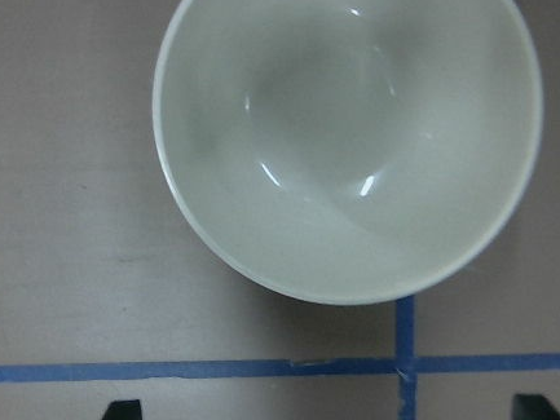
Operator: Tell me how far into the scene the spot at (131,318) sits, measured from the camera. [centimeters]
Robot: 32.0 centimeters
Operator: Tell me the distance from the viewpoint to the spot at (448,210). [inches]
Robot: 10.3 inches
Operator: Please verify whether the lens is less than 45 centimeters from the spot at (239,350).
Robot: yes
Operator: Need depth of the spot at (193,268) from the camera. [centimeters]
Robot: 31.5 centimeters
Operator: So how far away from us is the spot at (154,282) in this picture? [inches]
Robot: 12.4 inches
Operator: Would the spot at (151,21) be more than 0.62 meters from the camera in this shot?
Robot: no
